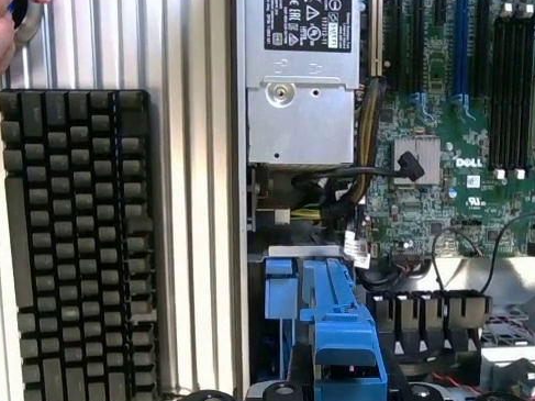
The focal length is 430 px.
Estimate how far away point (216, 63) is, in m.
0.405
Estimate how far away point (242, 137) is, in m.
0.248
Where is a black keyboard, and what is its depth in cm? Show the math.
Position in the image: (78, 145)
Edge pixels: (15, 282), (154, 277)
Size in pixels = sqrt((154 - 15)^2 + (282 - 277)^2) = 139 px
Real size ≈ 12.0 cm
Depth = focal length * real size / size in pixels = 430 * 12.0 / 139 = 37.1 cm
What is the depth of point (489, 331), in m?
0.394
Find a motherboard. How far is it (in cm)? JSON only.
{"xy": [512, 89], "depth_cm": 41.3}
